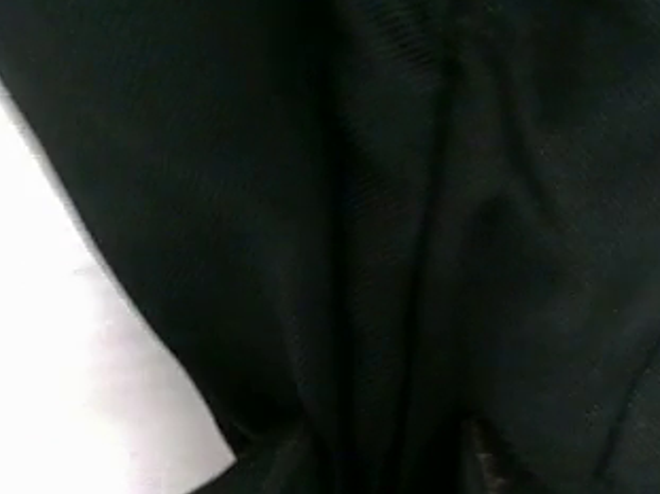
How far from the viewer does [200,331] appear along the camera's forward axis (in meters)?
0.134

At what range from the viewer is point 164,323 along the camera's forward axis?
13.5cm

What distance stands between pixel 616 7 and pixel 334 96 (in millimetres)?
42

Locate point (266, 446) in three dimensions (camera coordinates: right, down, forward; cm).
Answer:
(-0.9, 3.0, 12.4)

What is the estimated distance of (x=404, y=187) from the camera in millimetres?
126

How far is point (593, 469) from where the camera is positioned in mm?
145

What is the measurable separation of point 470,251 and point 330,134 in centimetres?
2.8

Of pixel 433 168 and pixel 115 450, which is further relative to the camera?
pixel 115 450

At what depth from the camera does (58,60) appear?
11.7cm

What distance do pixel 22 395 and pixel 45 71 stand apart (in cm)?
5.6

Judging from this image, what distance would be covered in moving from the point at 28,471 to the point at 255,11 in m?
0.090

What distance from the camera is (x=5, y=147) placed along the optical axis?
126 millimetres

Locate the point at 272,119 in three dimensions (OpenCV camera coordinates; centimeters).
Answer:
(-0.8, -1.7, 12.0)

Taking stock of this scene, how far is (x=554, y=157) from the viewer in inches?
4.95

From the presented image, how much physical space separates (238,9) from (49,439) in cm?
8.1

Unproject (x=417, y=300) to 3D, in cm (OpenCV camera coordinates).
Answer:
(1.4, 0.8, 13.0)

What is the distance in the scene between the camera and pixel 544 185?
127 mm

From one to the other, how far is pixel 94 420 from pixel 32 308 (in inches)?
0.92

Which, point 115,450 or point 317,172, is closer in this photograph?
point 317,172

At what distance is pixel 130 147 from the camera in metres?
0.121
